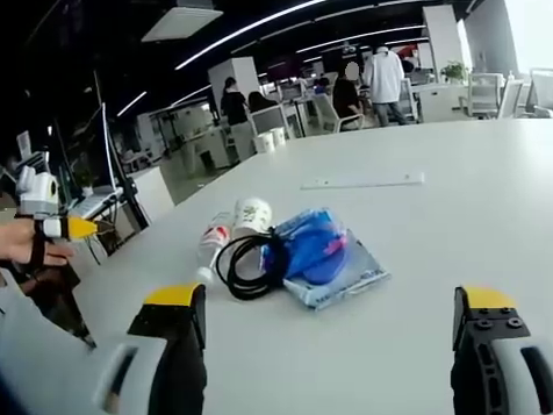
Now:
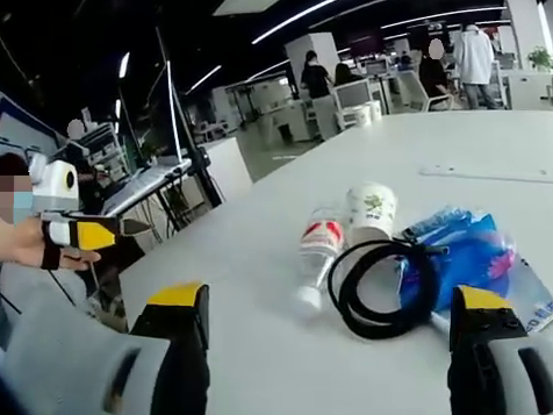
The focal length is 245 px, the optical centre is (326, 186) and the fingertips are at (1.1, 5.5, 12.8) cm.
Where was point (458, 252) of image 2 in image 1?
[305, 239]
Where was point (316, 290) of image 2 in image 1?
[209, 270]
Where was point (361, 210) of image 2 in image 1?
[241, 217]
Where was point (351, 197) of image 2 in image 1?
[236, 208]
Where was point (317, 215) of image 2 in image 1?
[213, 222]
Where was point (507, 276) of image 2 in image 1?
[342, 253]
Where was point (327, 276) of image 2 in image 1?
[215, 260]
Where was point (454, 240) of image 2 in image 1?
[303, 231]
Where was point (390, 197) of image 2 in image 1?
[265, 206]
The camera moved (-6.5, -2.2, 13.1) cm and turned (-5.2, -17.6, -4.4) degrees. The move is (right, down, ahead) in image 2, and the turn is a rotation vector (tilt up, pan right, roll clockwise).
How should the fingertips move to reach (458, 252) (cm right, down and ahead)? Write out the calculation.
In image 1: (305, 239)
Lens distortion: too large to triangulate
Depth by eye ≈ 22.0 cm
Right of the camera ≈ 13.6 cm
Down from the camera ≈ 6.9 cm
From the fingertips = (right, down, depth) − fingertips = (13.6, 6.9, 22.0) − (1.1, 5.5, 12.8) = (12.5, 1.4, 9.2) cm
Between the fingers? no
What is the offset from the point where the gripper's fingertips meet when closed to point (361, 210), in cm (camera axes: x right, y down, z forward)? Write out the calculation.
In image 1: (241, 217)
Lens distortion: too large to triangulate
Depth by eye ≈ 29.9 cm
Right of the camera ≈ 4.3 cm
Down from the camera ≈ 3.1 cm
From the fingertips = (right, down, depth) − fingertips = (4.3, 3.1, 29.9) − (1.1, 5.5, 12.8) = (3.2, -2.4, 17.1) cm
Between the fingers? no
